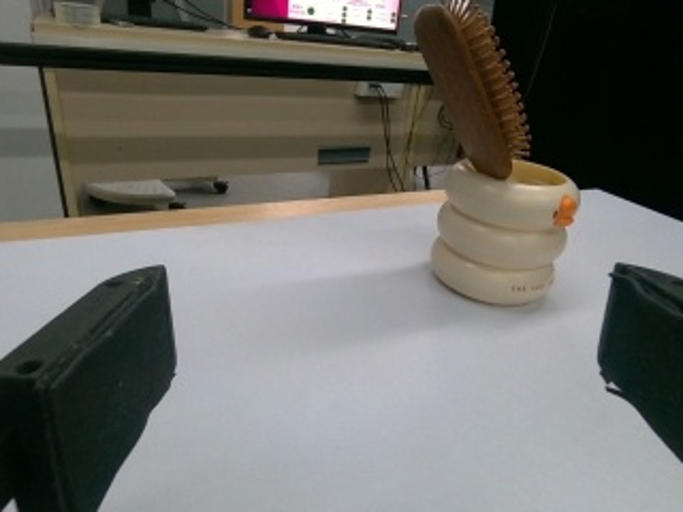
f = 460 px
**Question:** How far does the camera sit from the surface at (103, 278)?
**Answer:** 13.7 in

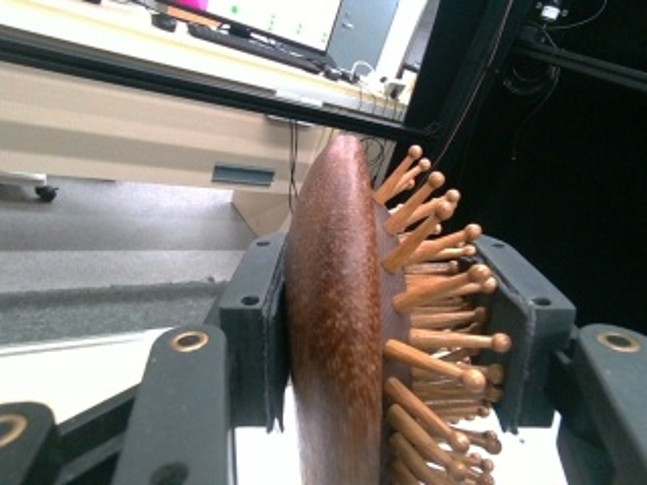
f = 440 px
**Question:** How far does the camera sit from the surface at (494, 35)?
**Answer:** 46.9 in

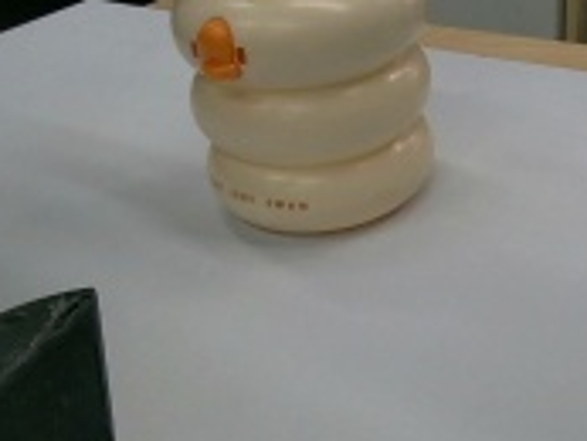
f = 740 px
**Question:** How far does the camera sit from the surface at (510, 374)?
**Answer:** 9.0 in

